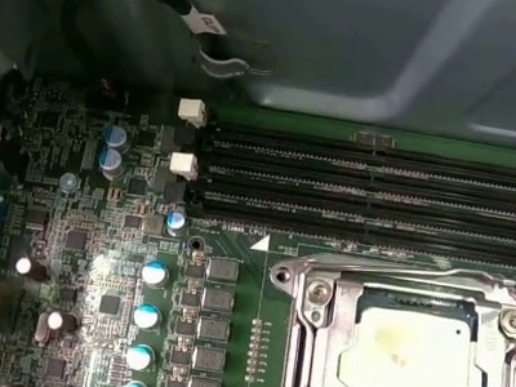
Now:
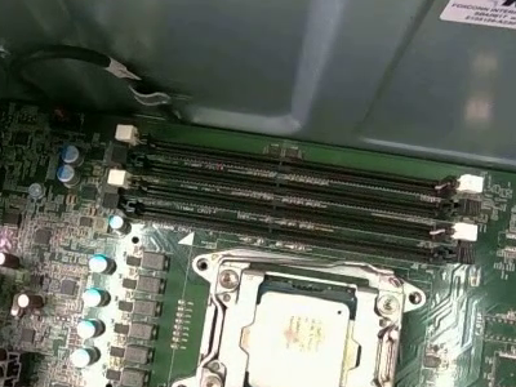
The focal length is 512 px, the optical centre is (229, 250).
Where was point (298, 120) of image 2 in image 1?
[399, 103]
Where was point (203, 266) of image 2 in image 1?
[281, 277]
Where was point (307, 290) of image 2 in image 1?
[413, 306]
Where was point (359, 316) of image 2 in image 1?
[481, 337]
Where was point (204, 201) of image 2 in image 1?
[281, 198]
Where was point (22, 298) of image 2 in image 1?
[54, 317]
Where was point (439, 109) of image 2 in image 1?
out of view
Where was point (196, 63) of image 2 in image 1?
[303, 12]
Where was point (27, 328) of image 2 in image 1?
[55, 358]
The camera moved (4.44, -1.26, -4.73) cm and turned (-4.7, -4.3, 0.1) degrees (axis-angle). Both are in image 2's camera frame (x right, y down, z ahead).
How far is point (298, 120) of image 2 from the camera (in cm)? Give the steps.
In image 1: (399, 103)
Lens distortion: small
Without the rotation = (399, 103) rotated by (4.7, 4.3, -0.1) degrees = (448, 51)
Shift in x = 448 − 298 = 150 px
Pixels from centre = 448 − 229 = 219 px
Depth = (focal length × move right − pixels from centre × move ahead) / shift = (512 × 4.44 − 219 × (-4.73)) / 150 = (2273.28 − (-1035.87)) / 150 = 3309.15 / 150 = 22.1 cm
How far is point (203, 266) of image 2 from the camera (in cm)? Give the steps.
In image 1: (281, 277)
Lens distortion: small
Without the rotation = (281, 277) rotated by (4.7, 4.3, -0.1) degrees = (320, 235)
Shift in x = 320 − 203 = 117 px
Pixels from centre = 320 − 229 = 91 px
Depth = (focal length × move right − pixels from centre × move ahead) / shift = (512 × 4.44 − 91 × (-4.73)) / 117 = (2273.28 − (-430.43)) / 117 = 2703.71 / 117 = 23.1 cm
